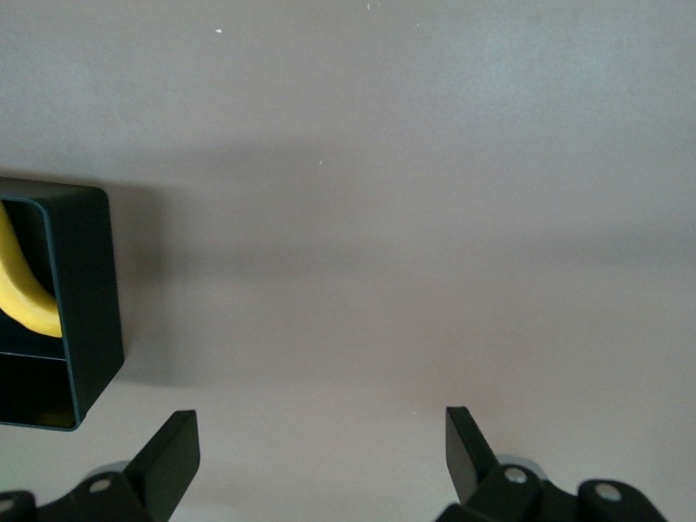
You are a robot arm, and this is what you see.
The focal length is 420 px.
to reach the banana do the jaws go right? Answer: No
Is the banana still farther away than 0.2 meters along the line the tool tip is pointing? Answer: Yes
